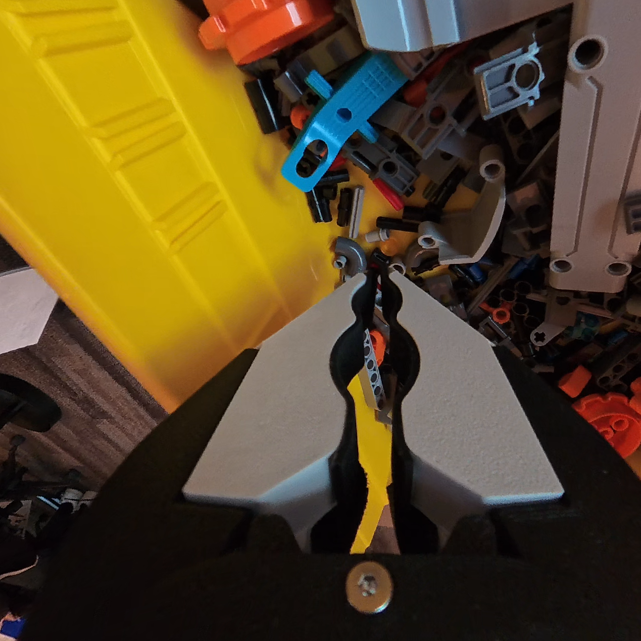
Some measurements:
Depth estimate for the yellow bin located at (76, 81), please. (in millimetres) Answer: about 94 mm
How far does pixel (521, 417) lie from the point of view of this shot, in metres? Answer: about 0.073 m
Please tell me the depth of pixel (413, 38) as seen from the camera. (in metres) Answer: about 0.088 m
